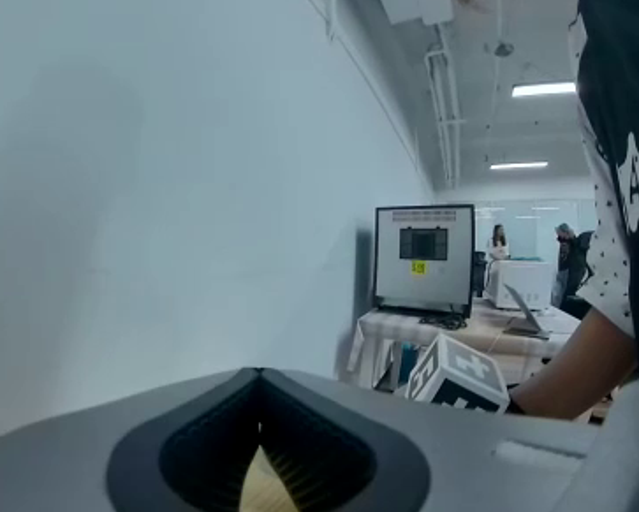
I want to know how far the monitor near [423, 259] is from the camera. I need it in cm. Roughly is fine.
116
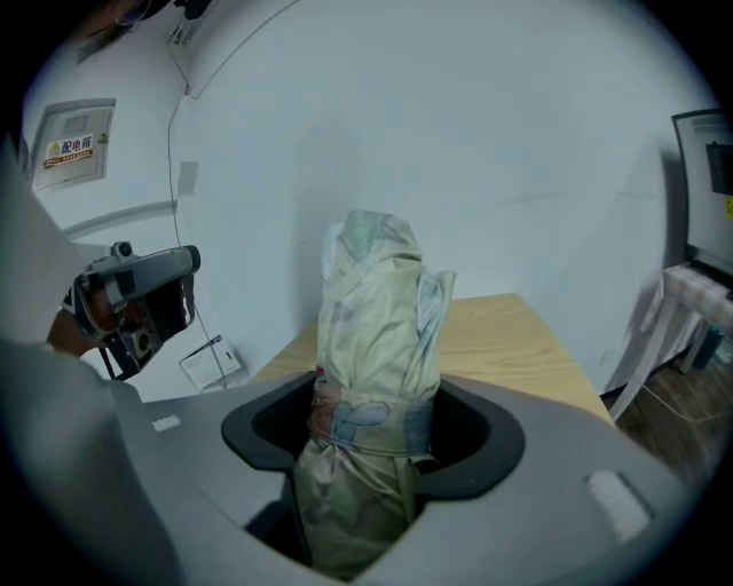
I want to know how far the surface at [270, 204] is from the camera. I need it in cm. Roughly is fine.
53
